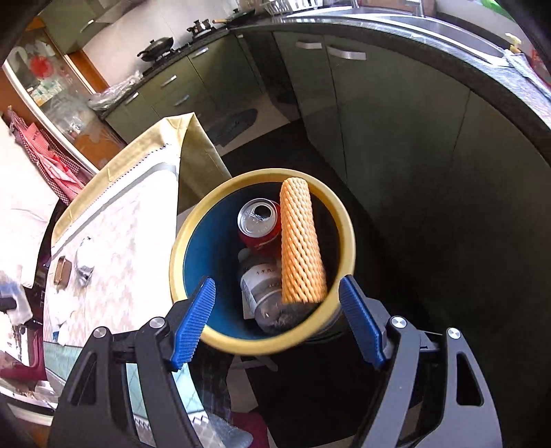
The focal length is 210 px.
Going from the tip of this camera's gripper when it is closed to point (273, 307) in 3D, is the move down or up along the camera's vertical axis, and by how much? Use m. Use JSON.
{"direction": "down", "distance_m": 0.056}

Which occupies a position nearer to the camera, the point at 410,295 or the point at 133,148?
the point at 133,148

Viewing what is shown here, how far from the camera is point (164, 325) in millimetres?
69

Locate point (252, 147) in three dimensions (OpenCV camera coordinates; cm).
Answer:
(-14.5, -53.6, 135.7)

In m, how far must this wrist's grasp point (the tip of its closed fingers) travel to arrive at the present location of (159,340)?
0.080

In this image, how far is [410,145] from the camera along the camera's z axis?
1.177 feet

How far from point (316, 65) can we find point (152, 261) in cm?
68.6

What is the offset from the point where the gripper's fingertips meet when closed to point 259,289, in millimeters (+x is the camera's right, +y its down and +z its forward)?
(-20, 40, 126)

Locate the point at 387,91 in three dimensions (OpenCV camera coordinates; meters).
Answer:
(0.232, -0.278, 0.323)

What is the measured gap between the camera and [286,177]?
0.924ft

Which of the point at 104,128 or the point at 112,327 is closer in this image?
the point at 112,327

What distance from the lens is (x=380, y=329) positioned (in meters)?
0.067

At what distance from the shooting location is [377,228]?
0.791m

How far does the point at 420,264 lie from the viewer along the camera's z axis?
535 millimetres

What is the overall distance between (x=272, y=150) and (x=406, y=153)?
97.8 centimetres

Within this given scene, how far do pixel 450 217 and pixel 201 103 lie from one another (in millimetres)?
1878

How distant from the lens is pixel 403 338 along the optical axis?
5.9 cm

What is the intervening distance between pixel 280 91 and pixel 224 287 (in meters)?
1.214

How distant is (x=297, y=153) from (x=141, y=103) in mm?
1389

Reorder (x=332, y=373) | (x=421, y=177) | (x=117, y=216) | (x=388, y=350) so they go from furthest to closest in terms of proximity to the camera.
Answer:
(x=332, y=373)
(x=421, y=177)
(x=117, y=216)
(x=388, y=350)

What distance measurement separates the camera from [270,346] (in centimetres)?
18.1

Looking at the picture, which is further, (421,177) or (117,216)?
(421,177)

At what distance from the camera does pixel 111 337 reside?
0.061m

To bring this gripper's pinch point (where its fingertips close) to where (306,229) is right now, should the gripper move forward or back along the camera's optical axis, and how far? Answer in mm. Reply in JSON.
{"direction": "forward", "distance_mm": 93}

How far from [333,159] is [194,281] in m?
0.857

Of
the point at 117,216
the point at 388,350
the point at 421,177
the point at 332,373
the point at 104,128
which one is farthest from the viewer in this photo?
the point at 104,128

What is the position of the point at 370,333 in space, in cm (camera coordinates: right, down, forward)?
(3.8, 4.1, 7.0)
